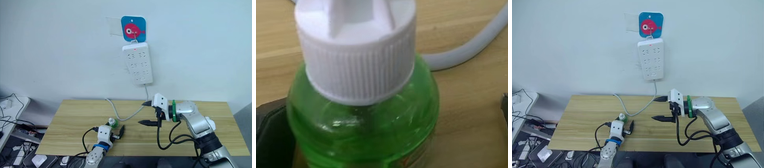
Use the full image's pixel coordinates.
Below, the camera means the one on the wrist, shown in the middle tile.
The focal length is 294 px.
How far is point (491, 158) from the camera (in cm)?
9.6
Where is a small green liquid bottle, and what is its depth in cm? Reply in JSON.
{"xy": [362, 134], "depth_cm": 6.4}
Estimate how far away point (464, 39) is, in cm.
12.8
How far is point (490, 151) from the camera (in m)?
0.097
